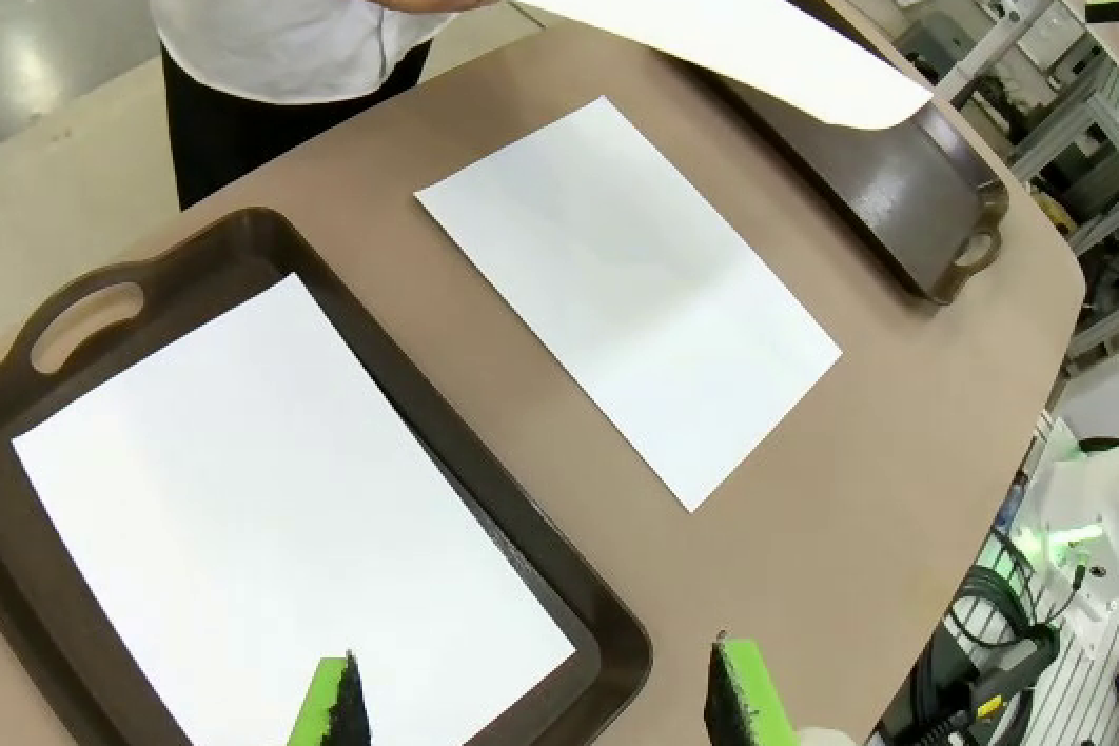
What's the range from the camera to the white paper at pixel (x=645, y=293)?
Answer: Roughly 54.8 cm.
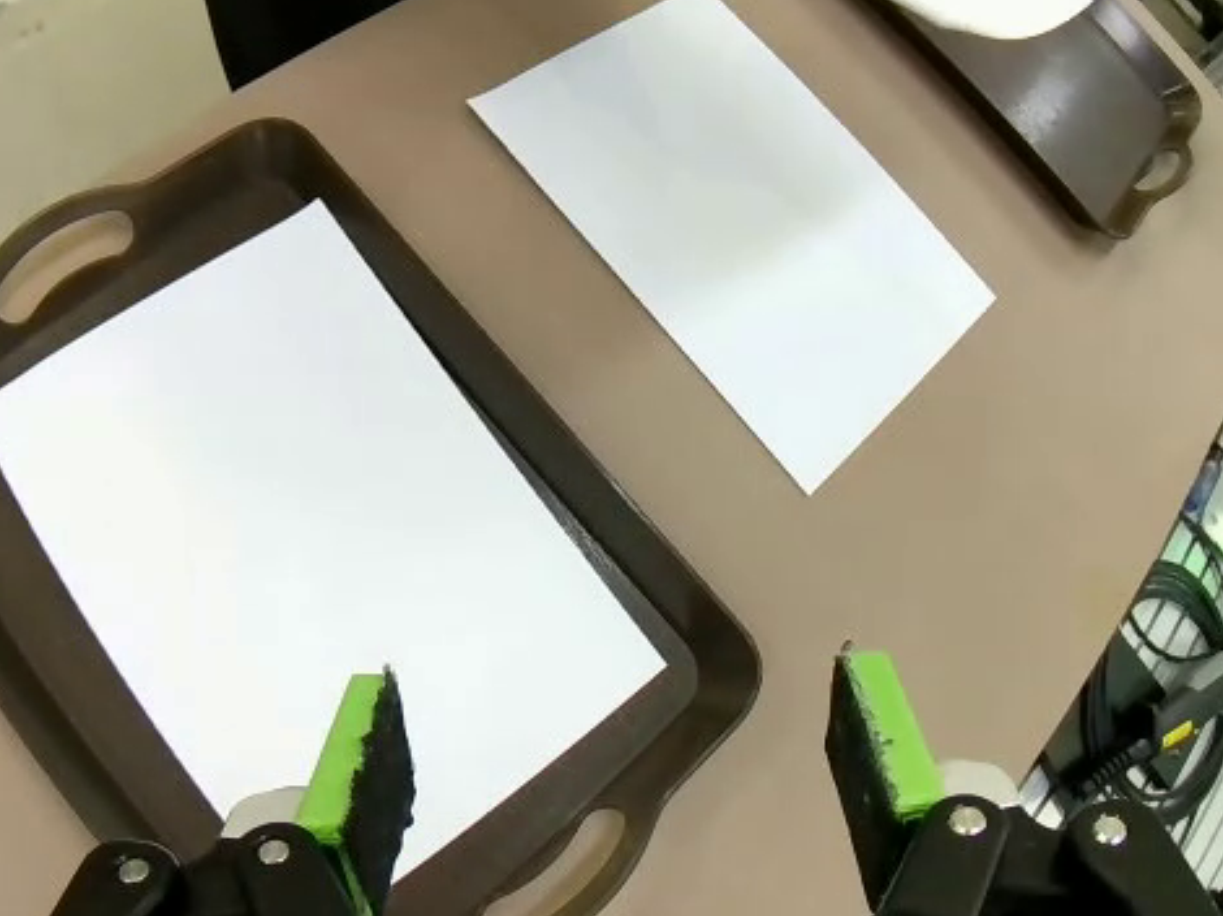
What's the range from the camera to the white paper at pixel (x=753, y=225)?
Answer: Roughly 54.8 cm.
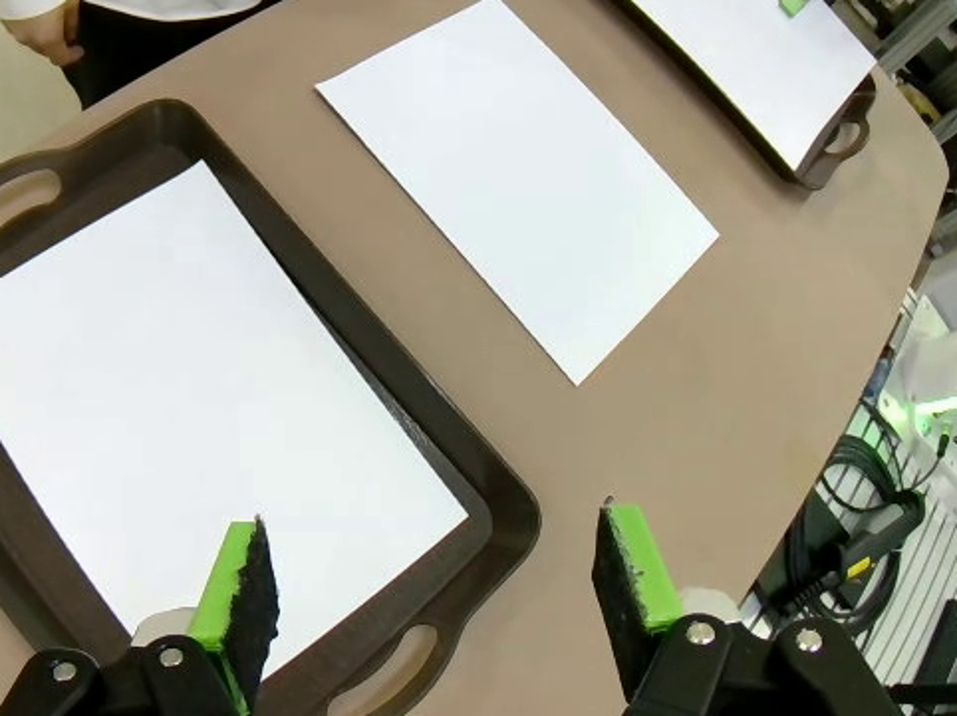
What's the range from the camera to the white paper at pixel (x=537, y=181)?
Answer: Roughly 54.8 cm.
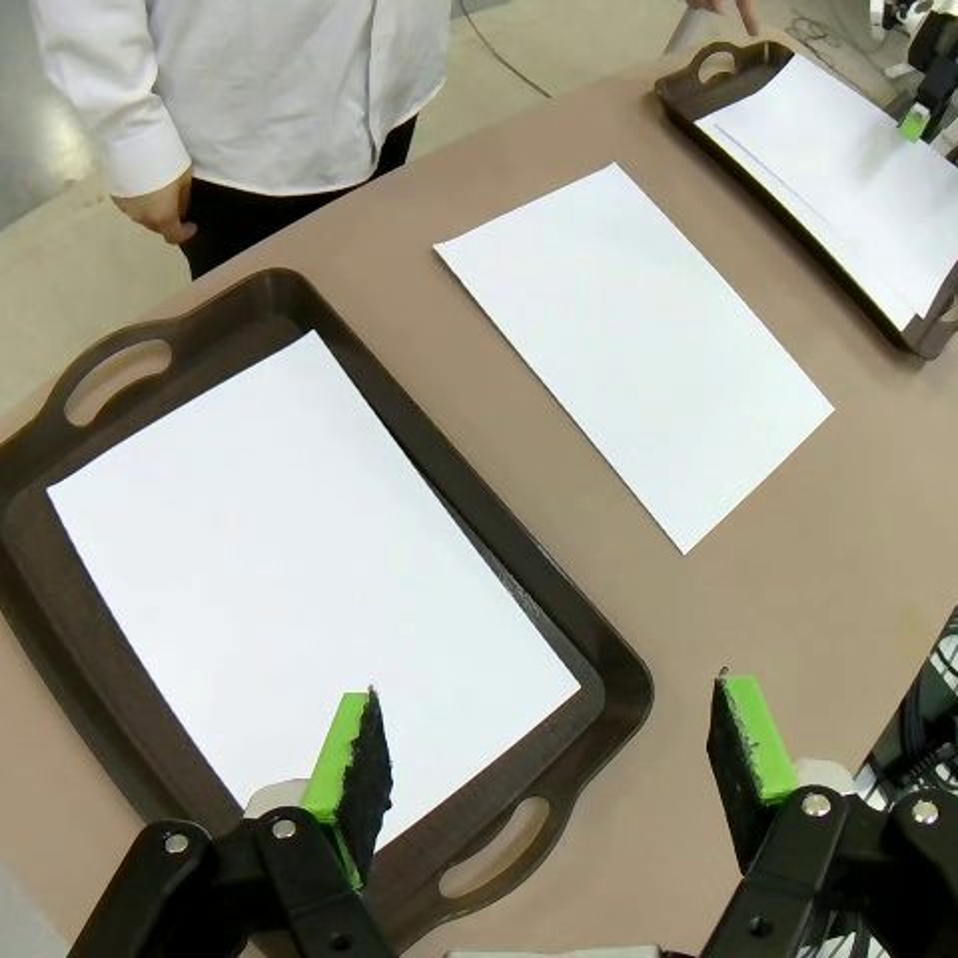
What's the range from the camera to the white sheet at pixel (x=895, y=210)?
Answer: Roughly 70.5 cm.
